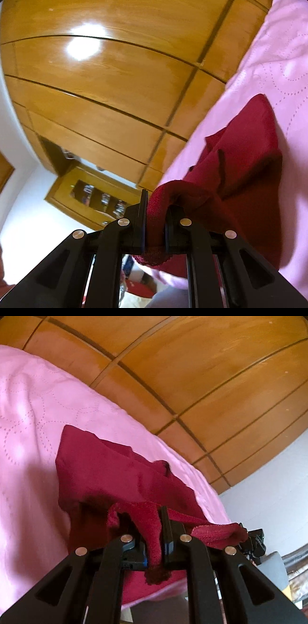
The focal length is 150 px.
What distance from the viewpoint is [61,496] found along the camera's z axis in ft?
0.53

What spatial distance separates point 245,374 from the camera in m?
0.49

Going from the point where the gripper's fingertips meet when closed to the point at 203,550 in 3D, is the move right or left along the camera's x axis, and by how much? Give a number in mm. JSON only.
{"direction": "right", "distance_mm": 28}

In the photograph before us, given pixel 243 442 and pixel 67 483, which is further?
pixel 243 442

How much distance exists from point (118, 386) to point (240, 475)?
1.28 metres

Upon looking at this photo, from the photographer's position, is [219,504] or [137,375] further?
[219,504]

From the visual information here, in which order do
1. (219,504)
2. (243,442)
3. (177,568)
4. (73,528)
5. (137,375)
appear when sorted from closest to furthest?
(177,568) < (73,528) < (137,375) < (243,442) < (219,504)

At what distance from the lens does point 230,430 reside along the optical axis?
0.78 meters

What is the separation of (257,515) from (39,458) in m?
1.56

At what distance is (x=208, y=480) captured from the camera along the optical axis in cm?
115.8

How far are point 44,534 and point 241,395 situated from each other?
0.89m

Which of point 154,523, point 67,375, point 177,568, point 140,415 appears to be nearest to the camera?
point 177,568

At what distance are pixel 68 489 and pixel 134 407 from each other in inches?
19.46

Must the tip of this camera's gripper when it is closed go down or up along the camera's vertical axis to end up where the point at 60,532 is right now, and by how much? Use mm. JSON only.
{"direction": "down", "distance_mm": 38}

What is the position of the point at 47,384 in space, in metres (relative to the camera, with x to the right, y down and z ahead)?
(-0.258, -0.210, 0.235)

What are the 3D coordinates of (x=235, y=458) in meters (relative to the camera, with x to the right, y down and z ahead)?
(0.638, -0.090, 1.012)

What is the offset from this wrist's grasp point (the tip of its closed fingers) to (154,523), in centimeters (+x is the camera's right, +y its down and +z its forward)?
(0.1, -0.5, -4.2)

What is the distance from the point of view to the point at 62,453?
0.19 m

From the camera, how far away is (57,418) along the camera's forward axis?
0.23m

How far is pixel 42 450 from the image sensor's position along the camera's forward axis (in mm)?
179

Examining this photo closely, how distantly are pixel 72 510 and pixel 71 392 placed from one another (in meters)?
0.32

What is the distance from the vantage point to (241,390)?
567 mm

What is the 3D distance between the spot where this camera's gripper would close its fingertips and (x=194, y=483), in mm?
637

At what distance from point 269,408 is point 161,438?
0.77 meters

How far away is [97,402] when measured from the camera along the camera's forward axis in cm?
38.1

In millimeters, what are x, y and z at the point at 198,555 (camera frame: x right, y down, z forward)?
(23, 43, 62)

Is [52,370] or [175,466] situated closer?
[52,370]
